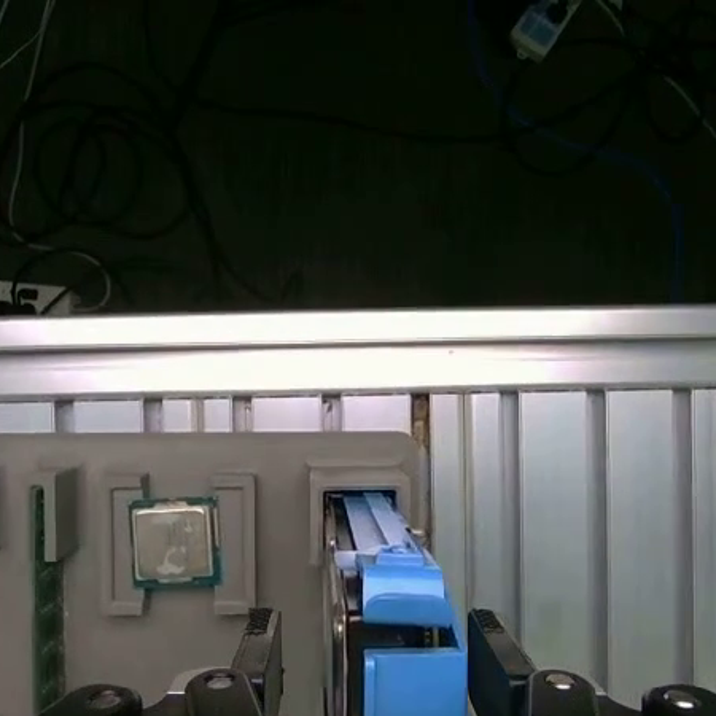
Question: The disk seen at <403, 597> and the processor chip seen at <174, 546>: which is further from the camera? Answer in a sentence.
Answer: Depth comparison of the disk seen at <403, 597> and the processor chip seen at <174, 546>: the farther is the processor chip.

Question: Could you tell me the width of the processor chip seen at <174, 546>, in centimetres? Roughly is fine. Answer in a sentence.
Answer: In reality, the processor chip seen at <174, 546> is 4 centimetres wide.

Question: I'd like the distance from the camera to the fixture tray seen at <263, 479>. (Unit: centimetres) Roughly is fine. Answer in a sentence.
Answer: From the viewpoint of this photo, the fixture tray seen at <263, 479> is 27 centimetres away.

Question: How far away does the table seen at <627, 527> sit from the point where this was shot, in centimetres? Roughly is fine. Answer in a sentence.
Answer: The table seen at <627, 527> appears at a camera distance of 29 centimetres.

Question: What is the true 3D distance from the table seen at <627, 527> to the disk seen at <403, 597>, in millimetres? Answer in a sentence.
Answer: The Euclidean distance from the table seen at <627, 527> to the disk seen at <403, 597> measures 195 millimetres.

